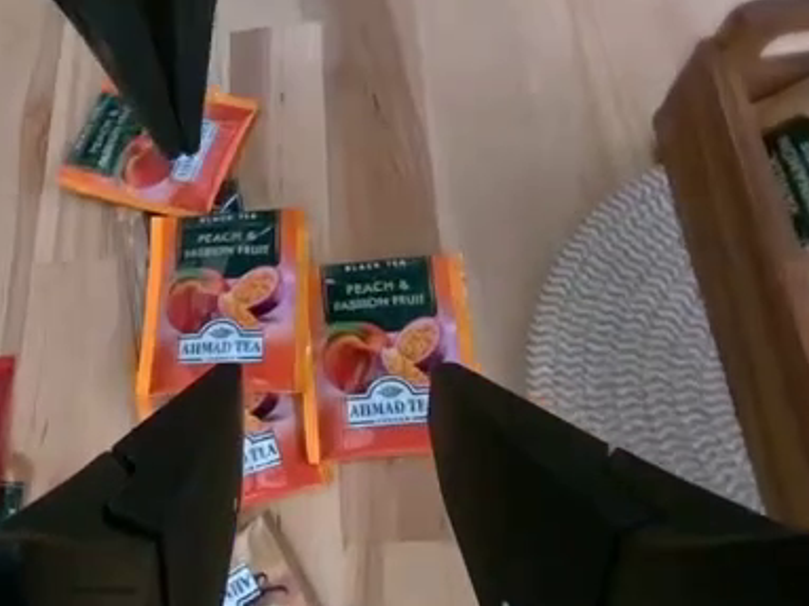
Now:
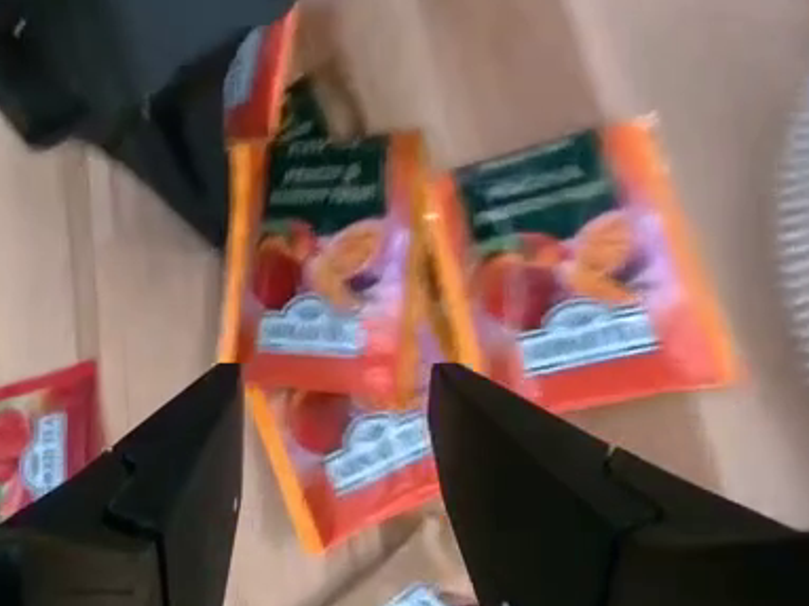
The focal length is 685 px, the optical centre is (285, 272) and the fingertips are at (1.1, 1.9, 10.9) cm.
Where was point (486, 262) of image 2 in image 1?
[333, 339]
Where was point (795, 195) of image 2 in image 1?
[543, 322]
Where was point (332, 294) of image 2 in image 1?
[240, 318]
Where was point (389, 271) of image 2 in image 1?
[284, 303]
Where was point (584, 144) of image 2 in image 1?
[414, 266]
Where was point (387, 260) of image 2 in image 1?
[282, 295]
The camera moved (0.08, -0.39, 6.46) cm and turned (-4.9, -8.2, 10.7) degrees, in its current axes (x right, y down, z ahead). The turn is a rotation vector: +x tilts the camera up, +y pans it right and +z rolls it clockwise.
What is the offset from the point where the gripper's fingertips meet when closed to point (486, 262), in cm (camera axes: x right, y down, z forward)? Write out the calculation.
Same point in image 1: (333, 339)
Lens distortion: small
Without the rotation = (333, 339) rotated by (4.9, 8.2, -10.7) degrees = (439, 262)
Parallax in x = 439 − 486 = -47 px
Pixels from centre = 439 − 285 = 154 px
Depth = (focal length × move right − pixels from centre × move ahead) ÷ parallax = (685 × 0.08 − 154 × 6.46) ÷ (-47) = (54.8 − 994.84) ÷ (-47) = -940.04 ÷ (-47) = 20.0 cm
Right of the camera = (x − centre x) × depth ÷ focal length = (486 − 285) × 20.0 ÷ 685 = 5.9 cm
Down from the camera = (y − centre y) × depth ÷ focal length = (262 − 272) × 20.0 ÷ 685 = -0.3 cm
From the fingertips = (right, down, depth) − fingertips = (5.9, -0.3, 20.0) − (1.1, 1.9, 10.9) = (4.8, -2.2, 9.1) cm
If I closed now, would that point be between the fingertips? no
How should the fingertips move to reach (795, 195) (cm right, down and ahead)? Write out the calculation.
Same point in image 1: (543, 322)
Lens distortion: small
Without the rotation = (543, 322) rotated by (4.9, 8.2, -10.7) degrees = (661, 203)
Parallax in x = 661 − 795 = -134 px
Pixels from centre = 661 − 285 = 376 px
Depth = (focal length × move right − pixels from centre × move ahead) ÷ parallax = (685 × 0.08 − 376 × 6.46) ÷ (-134) = (54.8 − 2428.96) ÷ (-134) = -2374.16 ÷ (-134) = 17.7 cm
Right of the camera = (x − centre x) × depth ÷ focal length = (795 − 285) × 17.7 ÷ 685 = 13.2 cm
Down from the camera = (y − centre y) × depth ÷ focal length = (195 − 272) × 17.7 ÷ 685 = -2.0 cm
From the fingertips = (right, down, depth) − fingertips = (13.2, -2.0, 17.7) − (1.1, 1.9, 10.9) = (12.1, -3.9, 6.8) cm
If I closed now, would that point be between the fingertips? no
